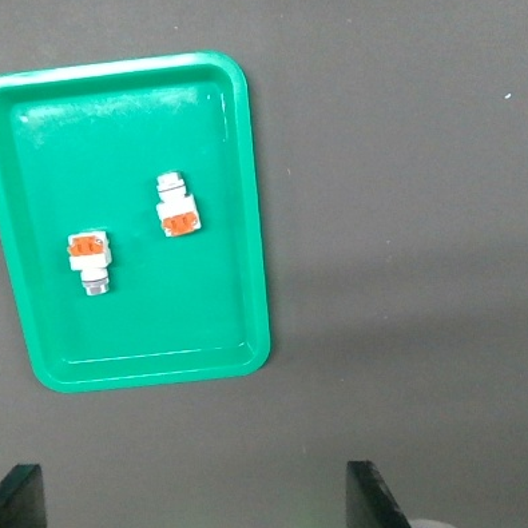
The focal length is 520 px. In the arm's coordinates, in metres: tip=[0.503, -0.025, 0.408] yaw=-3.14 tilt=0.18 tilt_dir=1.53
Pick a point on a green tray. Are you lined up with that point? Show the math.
Green tray: at (79, 141)
Where the gripper would land: (222, 258)
Error right in the picture ≈ -0.143 m
Error up in the picture ≈ 0.125 m
Picture right, in the arm's axes = (cos(yaw), sin(yaw)) = (cos(-3.14), sin(-3.14)) = (-1.000, -0.002)
Picture up, in the arm's axes = (-sin(yaw), cos(yaw)) = (0.002, -1.000)
Move = error right * picture right + error up * picture up = -0.143 * (-1.000, -0.002) + 0.125 * (0.002, -1.000) = (0.143, -0.125) m
Target = tip + move = (0.503, -0.025) + (0.143, -0.125) = (0.646, -0.150) m
Distance to move = sqrt(0.143^2 + (-0.125)^2) = 0.190 m
Lined up (within 0.02 m)? 0.190 >= 0.02, so no
